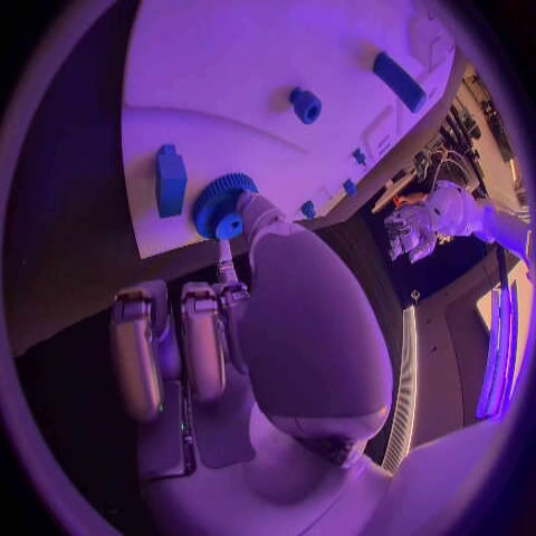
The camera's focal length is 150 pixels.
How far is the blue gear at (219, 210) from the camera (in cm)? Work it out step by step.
True size ≈ 5.3 cm
Edge pixels: (208, 238), (236, 173)
Size in pixels = √((236 - 208)² + (238 - 173)²) = 71 px
Distance = focal length · true size / size in pixels = 150 · 5.3 / 71 = 11.2 cm
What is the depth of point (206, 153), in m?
0.077
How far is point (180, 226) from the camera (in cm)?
11.7
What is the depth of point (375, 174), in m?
0.312
